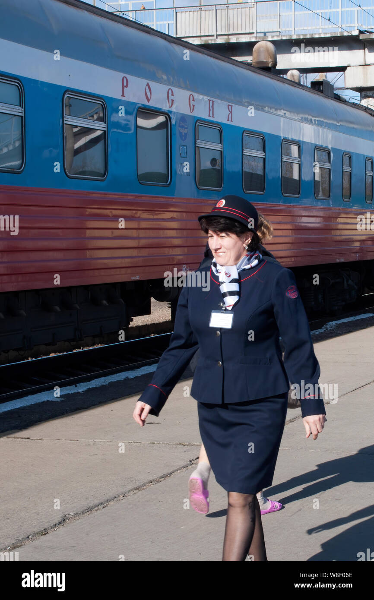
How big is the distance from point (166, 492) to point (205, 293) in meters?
1.70

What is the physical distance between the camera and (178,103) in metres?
9.45

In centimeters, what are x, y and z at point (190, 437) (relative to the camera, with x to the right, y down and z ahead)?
(3, 100, 576)

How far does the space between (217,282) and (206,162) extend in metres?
7.05

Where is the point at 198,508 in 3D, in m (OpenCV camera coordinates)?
(0.06, 1.04, 3.95)

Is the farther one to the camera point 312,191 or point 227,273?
point 312,191

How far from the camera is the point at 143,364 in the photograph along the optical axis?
29.6 ft

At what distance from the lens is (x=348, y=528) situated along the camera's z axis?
13.1ft

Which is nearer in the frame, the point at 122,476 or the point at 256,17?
the point at 122,476

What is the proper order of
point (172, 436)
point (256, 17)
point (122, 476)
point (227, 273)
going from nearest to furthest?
point (227, 273)
point (122, 476)
point (172, 436)
point (256, 17)

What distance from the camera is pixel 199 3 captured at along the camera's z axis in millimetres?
27141

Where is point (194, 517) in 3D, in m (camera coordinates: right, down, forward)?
(0.04, 1.14, 4.16)

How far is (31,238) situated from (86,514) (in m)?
3.68

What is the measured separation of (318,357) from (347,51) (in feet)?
71.9

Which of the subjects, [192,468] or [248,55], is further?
[248,55]

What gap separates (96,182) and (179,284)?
210 centimetres

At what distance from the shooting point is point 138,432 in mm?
5977

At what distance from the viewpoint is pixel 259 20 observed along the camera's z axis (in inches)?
1052

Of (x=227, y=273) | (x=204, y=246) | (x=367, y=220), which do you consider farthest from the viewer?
(x=367, y=220)

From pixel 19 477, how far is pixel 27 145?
3530 mm

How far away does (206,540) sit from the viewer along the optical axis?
3828mm

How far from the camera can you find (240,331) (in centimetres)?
311

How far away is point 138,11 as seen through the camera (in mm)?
24641
